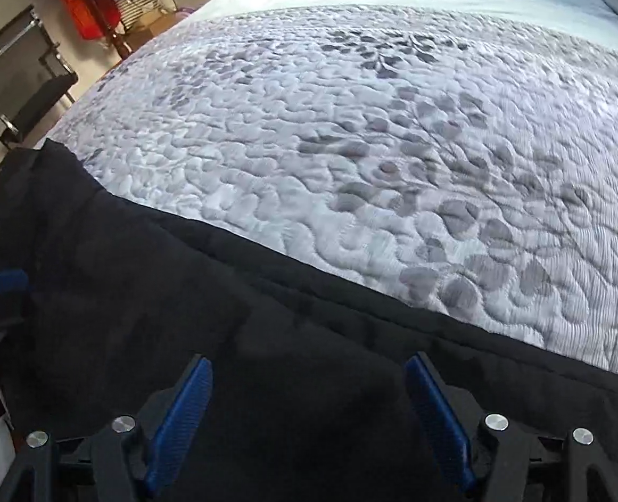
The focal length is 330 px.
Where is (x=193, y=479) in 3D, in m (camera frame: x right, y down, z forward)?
(-0.053, 0.103, 0.115)

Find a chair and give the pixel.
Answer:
(22, 79)

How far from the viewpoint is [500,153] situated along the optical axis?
0.199 meters

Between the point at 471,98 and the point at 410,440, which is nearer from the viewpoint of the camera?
the point at 410,440

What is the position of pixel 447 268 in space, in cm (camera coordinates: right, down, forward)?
(7.5, 0.8, 16.5)

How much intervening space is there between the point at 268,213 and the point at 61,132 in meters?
0.554

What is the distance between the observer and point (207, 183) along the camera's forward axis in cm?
25.4

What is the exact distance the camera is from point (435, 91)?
256 mm

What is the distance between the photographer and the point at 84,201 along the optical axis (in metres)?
0.233

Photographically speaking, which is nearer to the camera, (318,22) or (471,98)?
(471,98)

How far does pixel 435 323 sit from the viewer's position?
0.142 meters

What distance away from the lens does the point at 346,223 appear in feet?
0.649

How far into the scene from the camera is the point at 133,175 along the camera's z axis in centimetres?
29.0

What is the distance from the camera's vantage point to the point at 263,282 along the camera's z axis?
6.87 inches

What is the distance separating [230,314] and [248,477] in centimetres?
8.0

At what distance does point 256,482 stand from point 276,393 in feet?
0.137

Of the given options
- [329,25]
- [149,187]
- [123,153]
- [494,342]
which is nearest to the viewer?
[494,342]

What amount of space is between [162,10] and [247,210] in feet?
8.641
